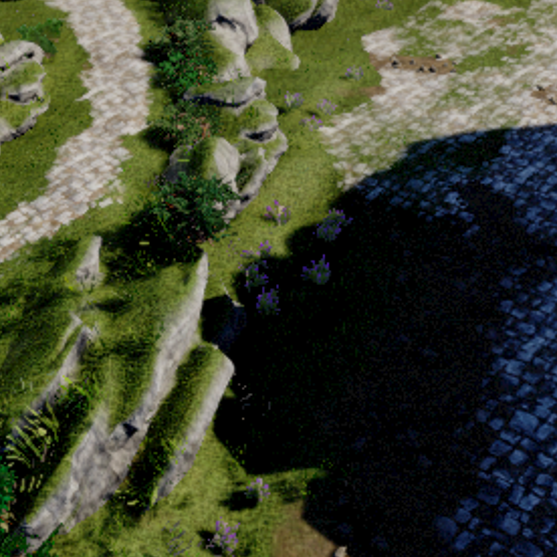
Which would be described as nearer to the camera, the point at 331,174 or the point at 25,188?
the point at 25,188

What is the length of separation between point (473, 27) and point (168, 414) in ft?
70.1

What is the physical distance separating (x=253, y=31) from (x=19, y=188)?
11.1 m

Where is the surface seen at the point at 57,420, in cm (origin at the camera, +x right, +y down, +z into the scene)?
(-375, 241, 1036)

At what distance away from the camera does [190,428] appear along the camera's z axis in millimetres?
11700

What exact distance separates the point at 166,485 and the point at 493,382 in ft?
22.4

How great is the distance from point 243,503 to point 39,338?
15.9 feet

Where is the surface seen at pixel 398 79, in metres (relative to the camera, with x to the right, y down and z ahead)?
(3.89, -6.93, 23.97)

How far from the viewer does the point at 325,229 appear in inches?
687

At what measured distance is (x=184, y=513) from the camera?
1130cm

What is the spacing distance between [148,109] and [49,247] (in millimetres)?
6786

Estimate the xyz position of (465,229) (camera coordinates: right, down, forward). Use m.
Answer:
(4.48, -1.26, 17.81)

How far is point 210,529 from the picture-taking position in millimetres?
11401

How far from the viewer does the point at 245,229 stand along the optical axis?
1696 cm

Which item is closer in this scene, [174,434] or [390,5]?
[174,434]

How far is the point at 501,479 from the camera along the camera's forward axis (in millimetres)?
12332

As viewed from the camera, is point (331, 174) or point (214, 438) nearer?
point (214, 438)

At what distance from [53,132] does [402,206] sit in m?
10.1

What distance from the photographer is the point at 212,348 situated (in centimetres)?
1296

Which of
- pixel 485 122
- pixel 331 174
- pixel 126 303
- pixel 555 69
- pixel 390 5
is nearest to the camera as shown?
pixel 126 303

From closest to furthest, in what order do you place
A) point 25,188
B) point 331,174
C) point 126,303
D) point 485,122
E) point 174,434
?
point 174,434
point 126,303
point 25,188
point 331,174
point 485,122

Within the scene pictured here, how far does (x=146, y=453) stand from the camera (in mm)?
11583

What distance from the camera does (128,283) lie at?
525 inches
